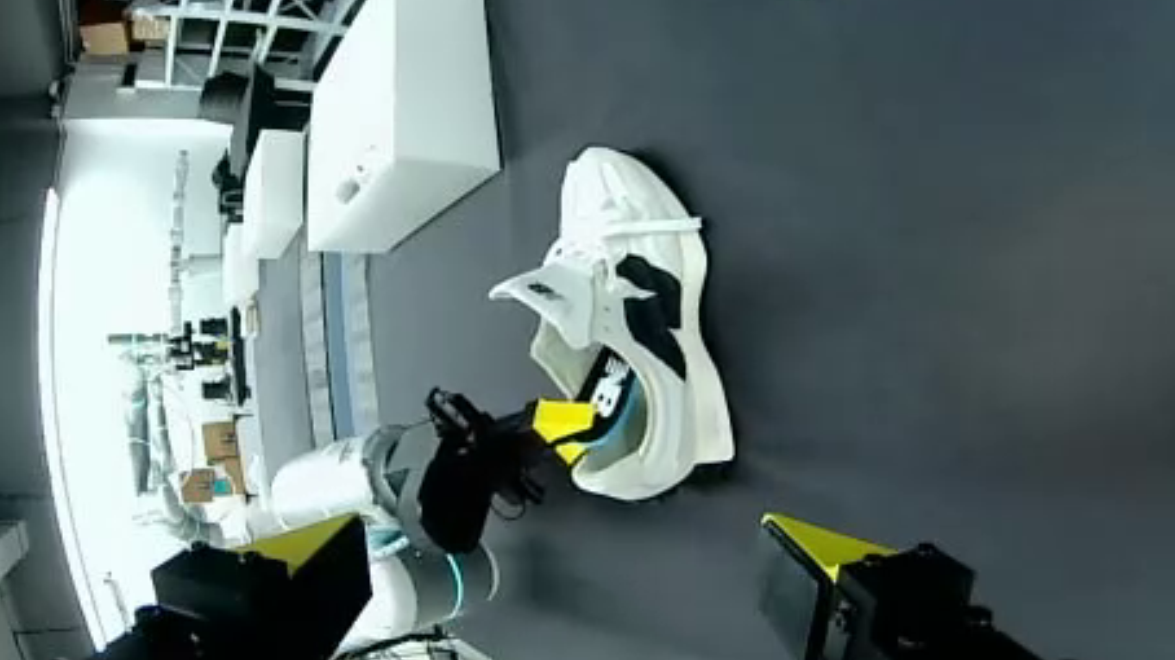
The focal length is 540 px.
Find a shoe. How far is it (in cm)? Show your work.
Position in the image: (614, 296)
Opposite edges: (537, 361), (702, 285)
Size in pixels = √((702 − 537)² + (361 − 285)²) = 182 px
Physical size ≈ 14.0 cm
Depth = focal length × physical size ÷ size in pixels = 540 × 14.0 ÷ 182 = 41.5 cm
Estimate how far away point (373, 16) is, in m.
0.64
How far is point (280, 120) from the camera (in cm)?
313.0
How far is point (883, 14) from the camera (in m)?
0.28
